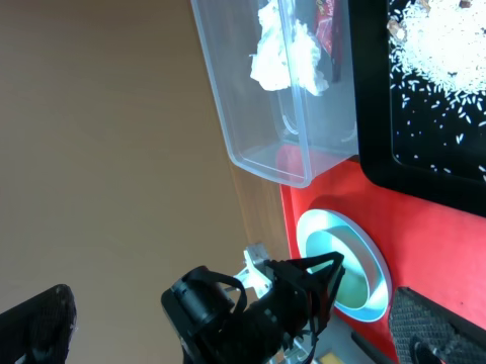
[INFO] the red tray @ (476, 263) axial distance ahead of gripper: 189 millimetres
[INFO] the red tray side-to-side offset from the jaws: 241 millimetres to the right
